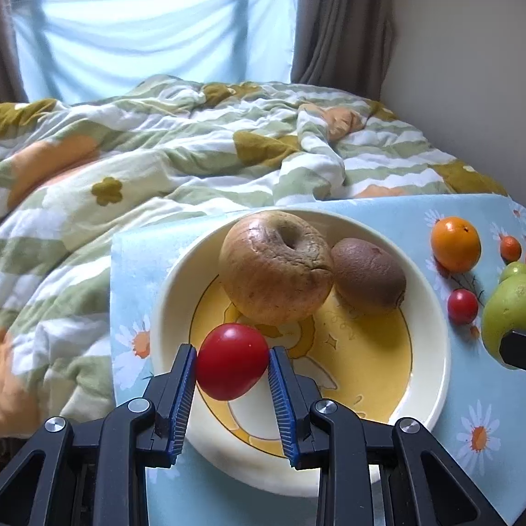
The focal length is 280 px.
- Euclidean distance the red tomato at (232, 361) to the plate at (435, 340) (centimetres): 15.1
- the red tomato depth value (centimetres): 11.0
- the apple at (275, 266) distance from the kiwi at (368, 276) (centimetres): 7.8
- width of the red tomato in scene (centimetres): 3.5
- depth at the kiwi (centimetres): 17.6
